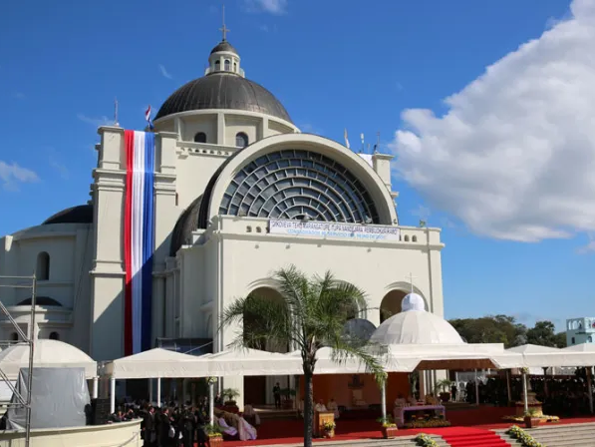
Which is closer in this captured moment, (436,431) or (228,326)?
(436,431)

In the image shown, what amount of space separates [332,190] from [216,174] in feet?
20.8

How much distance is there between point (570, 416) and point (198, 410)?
45.0ft

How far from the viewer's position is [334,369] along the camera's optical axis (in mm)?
20700

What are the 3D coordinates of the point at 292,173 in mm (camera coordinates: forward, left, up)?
(35857, 257, 2623)

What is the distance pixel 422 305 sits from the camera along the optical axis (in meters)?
28.2

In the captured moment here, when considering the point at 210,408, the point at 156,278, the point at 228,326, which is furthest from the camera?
the point at 156,278

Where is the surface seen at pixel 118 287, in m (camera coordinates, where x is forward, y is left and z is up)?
(36.24, 9.39, -3.37)

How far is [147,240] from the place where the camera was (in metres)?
36.9

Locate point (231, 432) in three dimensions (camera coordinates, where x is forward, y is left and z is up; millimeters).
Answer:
(20327, 1937, -6153)

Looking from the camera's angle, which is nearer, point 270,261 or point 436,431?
point 436,431

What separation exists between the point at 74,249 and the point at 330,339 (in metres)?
25.4

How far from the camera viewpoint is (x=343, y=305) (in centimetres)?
1892

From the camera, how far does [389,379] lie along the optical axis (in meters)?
28.0

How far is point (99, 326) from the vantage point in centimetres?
3572

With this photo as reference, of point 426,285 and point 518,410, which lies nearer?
point 518,410

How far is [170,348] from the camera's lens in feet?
94.7

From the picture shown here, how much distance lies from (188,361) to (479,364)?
10.2 meters

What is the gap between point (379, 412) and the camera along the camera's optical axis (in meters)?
26.0

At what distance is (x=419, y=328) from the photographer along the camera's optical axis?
25255 millimetres

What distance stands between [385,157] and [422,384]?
16.9m

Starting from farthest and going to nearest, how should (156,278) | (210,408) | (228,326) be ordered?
1. (156,278)
2. (228,326)
3. (210,408)

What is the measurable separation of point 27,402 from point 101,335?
21.4 metres
